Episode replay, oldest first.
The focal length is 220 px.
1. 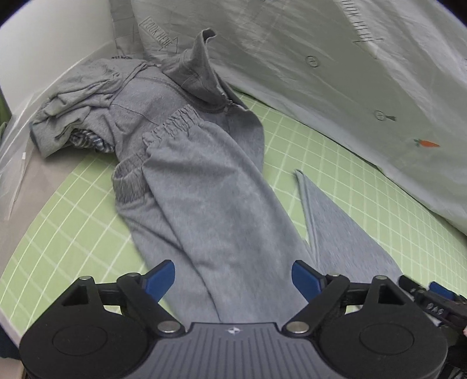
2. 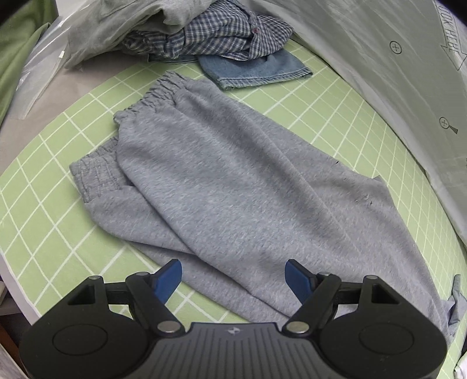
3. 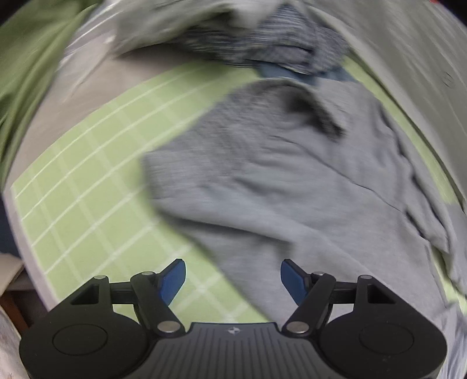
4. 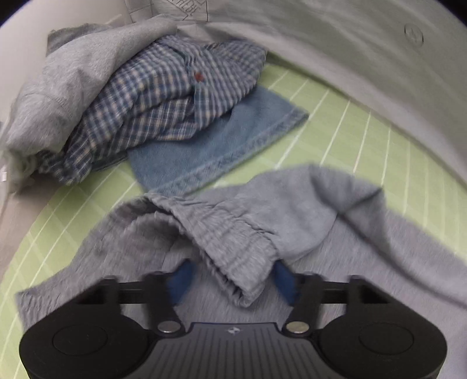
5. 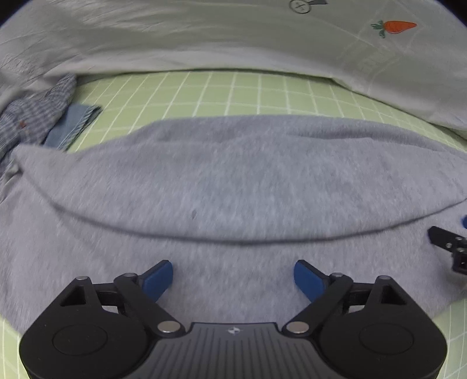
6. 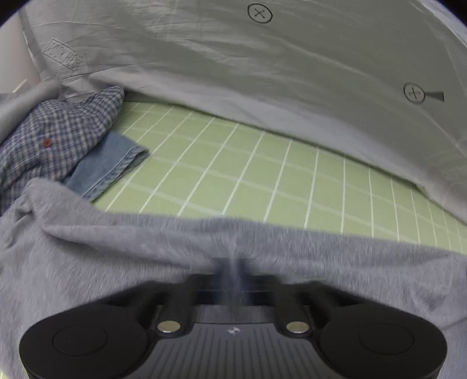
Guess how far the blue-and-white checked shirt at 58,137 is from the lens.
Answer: 0.199 meters
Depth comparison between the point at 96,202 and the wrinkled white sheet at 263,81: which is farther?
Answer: The wrinkled white sheet at 263,81
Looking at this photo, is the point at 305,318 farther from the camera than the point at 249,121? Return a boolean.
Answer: False
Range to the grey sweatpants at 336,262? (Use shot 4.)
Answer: 0.163 meters
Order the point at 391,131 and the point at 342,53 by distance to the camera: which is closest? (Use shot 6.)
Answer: The point at 342,53
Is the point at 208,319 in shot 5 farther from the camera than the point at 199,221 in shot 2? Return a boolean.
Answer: False
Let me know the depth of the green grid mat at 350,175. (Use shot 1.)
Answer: 0.419 meters
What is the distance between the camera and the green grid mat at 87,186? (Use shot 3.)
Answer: 0.196 meters
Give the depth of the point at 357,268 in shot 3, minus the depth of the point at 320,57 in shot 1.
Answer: -0.095 meters
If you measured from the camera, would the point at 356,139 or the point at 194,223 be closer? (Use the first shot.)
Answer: The point at 194,223
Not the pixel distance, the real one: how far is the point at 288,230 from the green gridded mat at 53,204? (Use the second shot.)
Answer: 0.258 meters
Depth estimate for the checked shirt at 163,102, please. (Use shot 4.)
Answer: 0.201 meters
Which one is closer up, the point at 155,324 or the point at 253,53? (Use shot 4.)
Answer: The point at 155,324
